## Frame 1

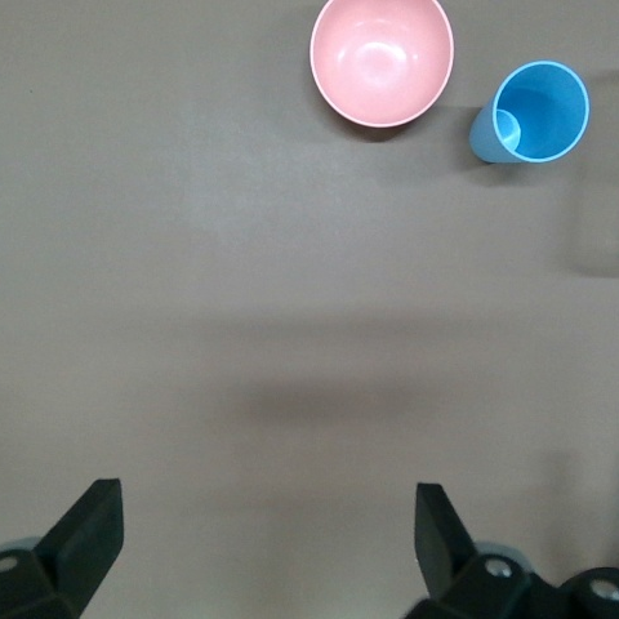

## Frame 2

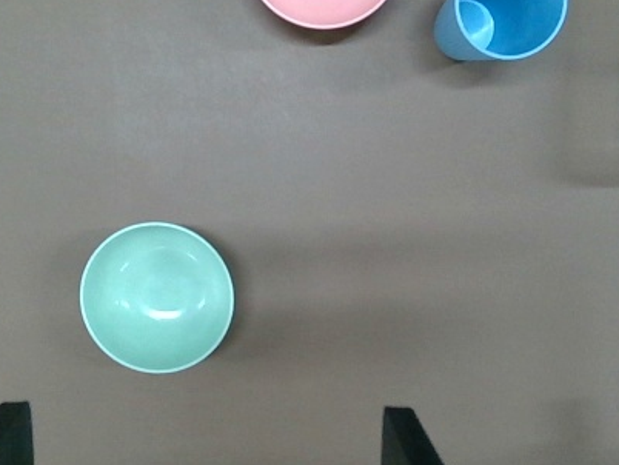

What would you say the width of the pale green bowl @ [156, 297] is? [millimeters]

140

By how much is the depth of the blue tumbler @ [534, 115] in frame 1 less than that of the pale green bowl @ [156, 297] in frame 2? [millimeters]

76

